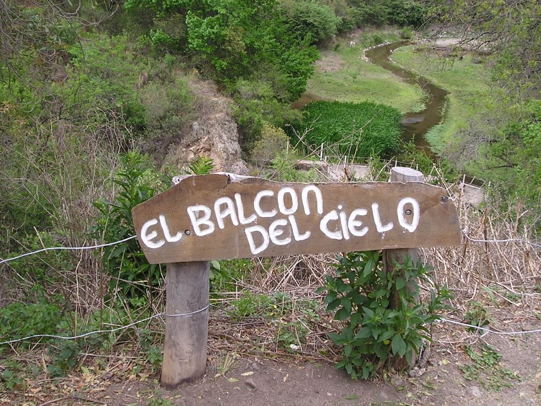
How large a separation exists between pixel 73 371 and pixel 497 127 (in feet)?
43.6

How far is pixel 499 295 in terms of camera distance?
12.6ft

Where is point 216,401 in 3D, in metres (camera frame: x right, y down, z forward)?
(-0.28, 1.04, 2.62)

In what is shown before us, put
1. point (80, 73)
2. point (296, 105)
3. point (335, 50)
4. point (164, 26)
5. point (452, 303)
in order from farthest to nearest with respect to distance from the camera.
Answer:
point (335, 50) > point (296, 105) > point (164, 26) > point (80, 73) > point (452, 303)

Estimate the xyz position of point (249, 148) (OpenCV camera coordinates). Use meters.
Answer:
(-0.83, -2.12, 19.79)

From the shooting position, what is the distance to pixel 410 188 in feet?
8.32

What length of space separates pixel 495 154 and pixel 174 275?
39.5 feet

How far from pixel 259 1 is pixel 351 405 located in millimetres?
23387

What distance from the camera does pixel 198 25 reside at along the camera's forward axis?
21.7 m

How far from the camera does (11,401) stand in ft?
8.51

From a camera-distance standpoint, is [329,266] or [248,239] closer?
[248,239]

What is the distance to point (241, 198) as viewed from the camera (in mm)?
2443

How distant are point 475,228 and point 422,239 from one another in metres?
2.15

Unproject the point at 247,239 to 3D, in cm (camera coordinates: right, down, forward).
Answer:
(-11, 18, 248)

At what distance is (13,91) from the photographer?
8.54 metres

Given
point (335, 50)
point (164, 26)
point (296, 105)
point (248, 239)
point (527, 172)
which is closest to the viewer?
point (248, 239)

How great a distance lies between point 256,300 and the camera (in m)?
3.44

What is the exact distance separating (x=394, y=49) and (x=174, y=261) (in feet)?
130

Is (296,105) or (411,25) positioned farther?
(411,25)

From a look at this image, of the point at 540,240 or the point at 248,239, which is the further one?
the point at 540,240

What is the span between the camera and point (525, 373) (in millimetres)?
2995

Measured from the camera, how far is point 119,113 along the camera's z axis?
13.4 metres

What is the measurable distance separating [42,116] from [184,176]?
8042 mm
